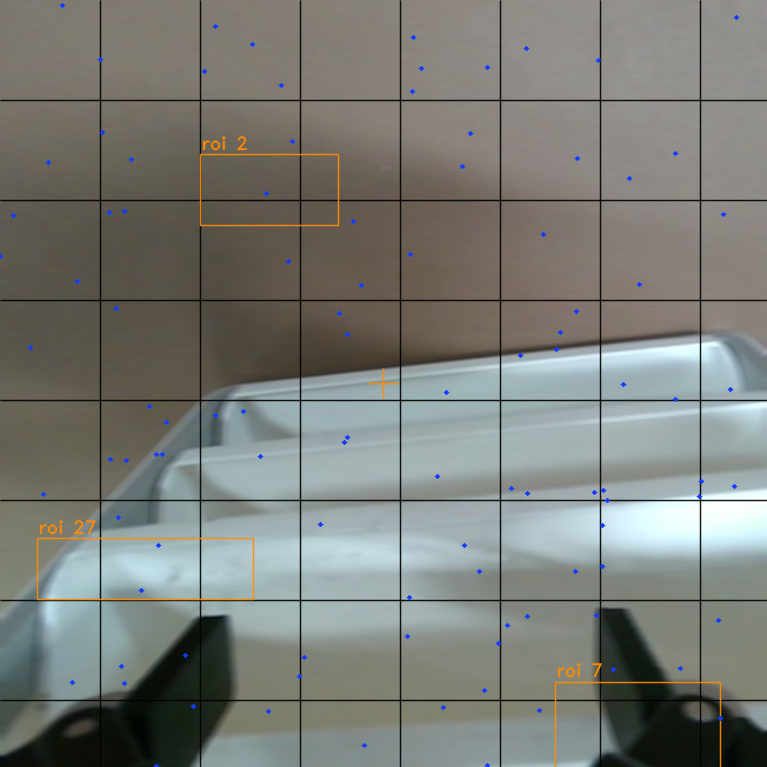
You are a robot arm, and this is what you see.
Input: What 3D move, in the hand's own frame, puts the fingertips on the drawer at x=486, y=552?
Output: You'd move 0.019 meters to the right, 0.010 meters up and 0.028 meters forward.
